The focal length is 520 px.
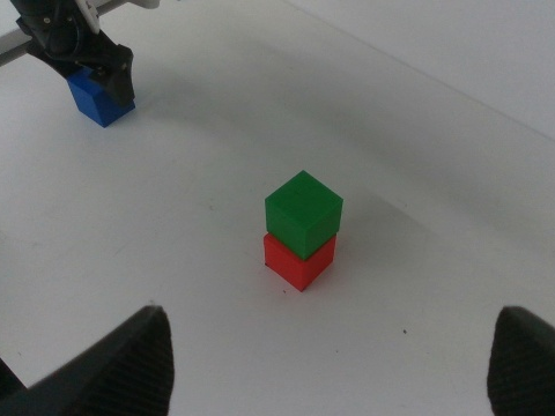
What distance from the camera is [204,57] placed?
0.738 m

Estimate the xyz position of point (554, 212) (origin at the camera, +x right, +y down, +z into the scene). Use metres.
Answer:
(0.314, 0.005, 0.586)

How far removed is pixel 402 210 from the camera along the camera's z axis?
581mm

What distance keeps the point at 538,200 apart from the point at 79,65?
1.827ft

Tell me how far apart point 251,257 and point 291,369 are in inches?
4.88

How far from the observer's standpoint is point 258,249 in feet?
1.782

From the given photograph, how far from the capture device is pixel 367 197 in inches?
23.33

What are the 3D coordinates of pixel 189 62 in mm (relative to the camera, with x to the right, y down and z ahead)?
(-122, -200, 729)

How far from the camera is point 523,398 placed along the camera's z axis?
0.101 metres

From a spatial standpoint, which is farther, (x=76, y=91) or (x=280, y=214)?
(x=76, y=91)

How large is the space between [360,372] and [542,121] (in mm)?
407

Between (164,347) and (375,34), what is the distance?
0.700 meters

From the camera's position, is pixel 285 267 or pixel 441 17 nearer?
pixel 285 267

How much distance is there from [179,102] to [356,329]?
373mm

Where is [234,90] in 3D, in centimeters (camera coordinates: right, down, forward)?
(-5.7, -15.6, 69.8)

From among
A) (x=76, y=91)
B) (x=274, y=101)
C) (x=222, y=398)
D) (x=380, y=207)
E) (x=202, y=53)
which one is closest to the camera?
(x=222, y=398)

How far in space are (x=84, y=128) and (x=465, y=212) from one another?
0.459m

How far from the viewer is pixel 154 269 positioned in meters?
0.526

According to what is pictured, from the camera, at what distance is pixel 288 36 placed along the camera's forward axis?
0.777m

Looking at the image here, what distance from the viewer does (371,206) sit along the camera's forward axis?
1.916 ft

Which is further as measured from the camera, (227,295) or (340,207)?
(227,295)

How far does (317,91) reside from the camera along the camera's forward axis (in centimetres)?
70.3

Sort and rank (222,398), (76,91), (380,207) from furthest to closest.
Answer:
(76,91)
(380,207)
(222,398)
